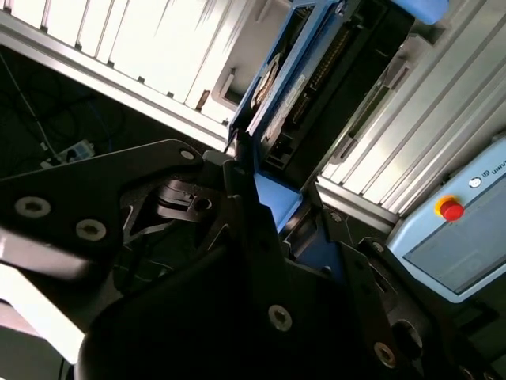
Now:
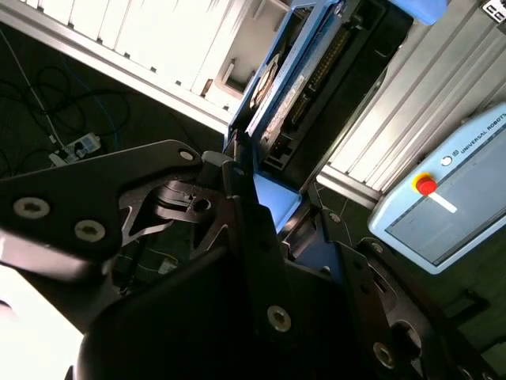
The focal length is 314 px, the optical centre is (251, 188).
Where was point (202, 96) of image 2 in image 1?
[198, 109]
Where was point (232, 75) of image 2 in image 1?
[232, 86]
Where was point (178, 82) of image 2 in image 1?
[170, 94]
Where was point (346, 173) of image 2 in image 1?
[360, 194]
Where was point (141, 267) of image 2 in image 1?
[138, 277]
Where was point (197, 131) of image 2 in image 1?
hidden
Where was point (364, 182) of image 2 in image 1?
[380, 204]
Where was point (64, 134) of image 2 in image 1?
[56, 141]
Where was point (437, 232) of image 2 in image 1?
[460, 259]
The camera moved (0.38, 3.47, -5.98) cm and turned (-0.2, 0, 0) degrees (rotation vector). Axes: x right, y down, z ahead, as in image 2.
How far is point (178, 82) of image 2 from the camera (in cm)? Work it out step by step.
Same point in image 1: (170, 94)
Lens distortion: small
Without the rotation = (170, 94) rotated by (0.2, 0, 0) degrees = (170, 93)
Shift in y = 93 - 82 = 11 px
Pixels from centre = 93 - 188 = -95 px
Depth = (focal length × move down - pixels from centre × move ahead) / shift = (314 × 3.47 - (-95) × (-5.98)) / 11 = (1089.58 - 568.1) / 11 = 521.48 / 11 = 47.4 cm
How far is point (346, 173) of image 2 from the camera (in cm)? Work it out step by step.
Same point in image 1: (360, 194)
Lens distortion: small
Without the rotation = (360, 194) rotated by (0.2, 0, 0) degrees = (360, 193)
Shift in y = 193 - 173 = 20 px
Pixels from centre = 193 - 188 = 5 px
Depth = (focal length × move down - pixels from centre × move ahead) / shift = (314 × 3.47 - 5 × (-5.98)) / 20 = (1089.58 - (-29.9)) / 20 = 1119.48 / 20 = 56.0 cm
